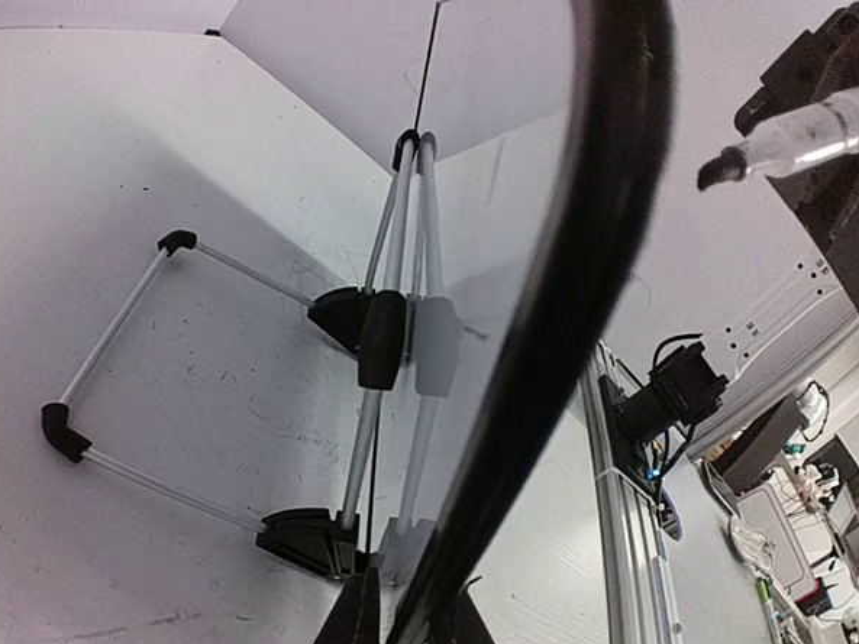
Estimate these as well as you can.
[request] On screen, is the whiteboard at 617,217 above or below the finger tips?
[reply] above
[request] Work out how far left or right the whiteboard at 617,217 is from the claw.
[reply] 1.4 centimetres to the right
